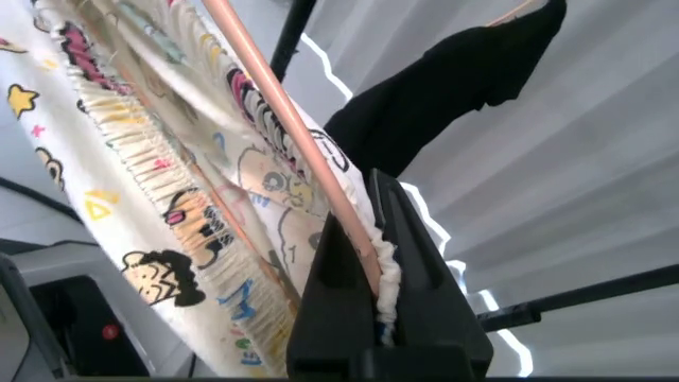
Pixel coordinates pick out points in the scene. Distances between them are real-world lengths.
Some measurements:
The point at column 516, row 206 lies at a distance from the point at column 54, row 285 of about one hundred thirty-five centimetres.
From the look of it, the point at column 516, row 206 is one hundred twenty-five centimetres from the camera.
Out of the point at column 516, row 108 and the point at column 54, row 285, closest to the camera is the point at column 54, row 285.
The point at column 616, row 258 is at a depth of one hundred five centimetres.
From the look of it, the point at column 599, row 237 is one hundred six centimetres from the camera.
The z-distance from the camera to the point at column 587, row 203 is one hundred six centimetres.
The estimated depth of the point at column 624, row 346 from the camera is one hundred thirteen centimetres.
